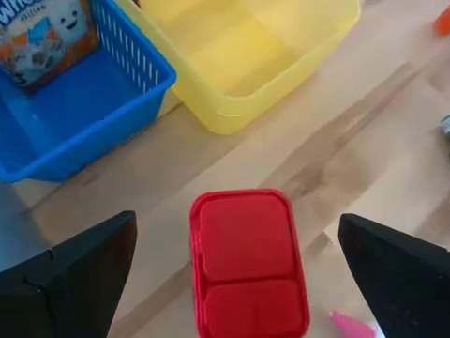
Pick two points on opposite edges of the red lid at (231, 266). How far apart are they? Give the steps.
Real size ≈ 4.5 cm
Edges: (193, 269), (300, 261)
Size in pixels = sqrt((300 - 193)^2 + (269 - 261)^2) = 107 px
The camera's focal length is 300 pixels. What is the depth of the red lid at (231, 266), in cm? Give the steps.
Distance = focal length * real size / size in pixels = 300 * 4.5 / 107 = 12.6 cm
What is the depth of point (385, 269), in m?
0.083
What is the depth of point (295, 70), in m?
0.196
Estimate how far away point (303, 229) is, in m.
0.215
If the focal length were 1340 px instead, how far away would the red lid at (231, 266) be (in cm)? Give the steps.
Distance = focal length * real size / size in pixels = 1340 * 4.5 / 107 = 56.4 cm
